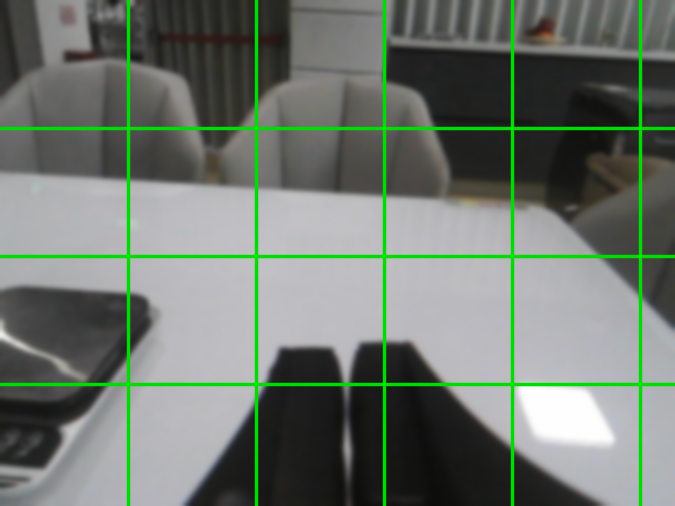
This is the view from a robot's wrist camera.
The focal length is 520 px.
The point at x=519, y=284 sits 60 cm from the camera.
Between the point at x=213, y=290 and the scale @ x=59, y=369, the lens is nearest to the scale @ x=59, y=369.
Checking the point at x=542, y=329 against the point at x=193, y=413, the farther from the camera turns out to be the point at x=542, y=329.
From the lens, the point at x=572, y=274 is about 64 cm away.
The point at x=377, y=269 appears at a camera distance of 62 cm.
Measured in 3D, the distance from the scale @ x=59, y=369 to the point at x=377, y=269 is 36 cm.
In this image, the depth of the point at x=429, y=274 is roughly 61 cm.
